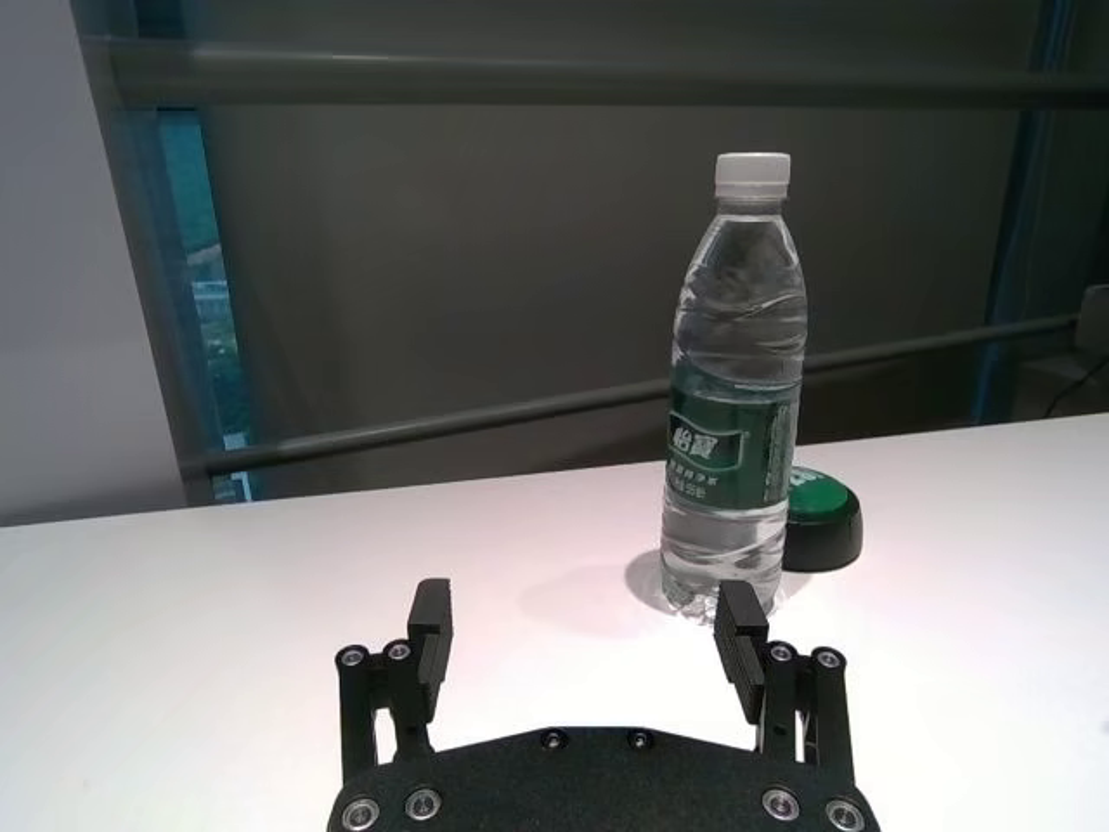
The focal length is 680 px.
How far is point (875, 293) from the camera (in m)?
1.124
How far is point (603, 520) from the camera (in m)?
0.456
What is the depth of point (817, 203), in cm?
103.1
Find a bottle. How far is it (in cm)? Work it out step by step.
Pixel: (740, 325)
Opposite edges: (671, 380), (799, 391)
Size in the image = sqrt((799 - 671)**2 + (391 - 380)**2) = 128 px
Real size ~ 5.5 cm
Depth = focal length * real size / size in the image = 680 * 5.5 / 128 = 29.2 cm
